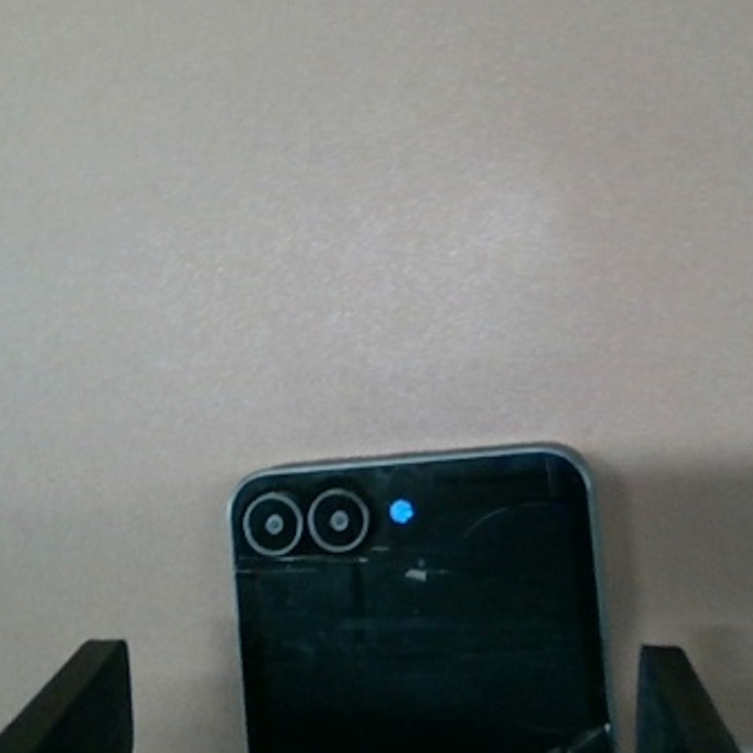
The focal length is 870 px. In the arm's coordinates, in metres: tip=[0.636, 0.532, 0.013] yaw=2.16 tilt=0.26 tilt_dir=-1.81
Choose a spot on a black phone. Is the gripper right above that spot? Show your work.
Black phone: pixel (422, 595)
Spot straight below the gripper: (403, 653)
Gap right in the image: about 0.004 m
Gap up in the image: about 0.012 m
Image right, in the arm's axes = (cos(yaw), sin(yaw)) = (cos(2.16), sin(2.16)) = (-0.556, 0.831)
Image up, in the arm's axes = (-sin(yaw), cos(yaw)) = (-0.831, -0.556)
Move = gap right * image right + gap up * image up = 0.004 * (-0.556, 0.831) + 0.012 * (-0.831, -0.556) = (-0.012, -0.003) m
Target = tip + move = (0.636, 0.532) + (-0.012, -0.003) = (0.624, 0.529) m
Distance to move = sqrt((-0.012)^2 + (-0.003)^2) = 0.012 m
Lined up (within 0.02 m)? 0.012 < 0.02, so yes
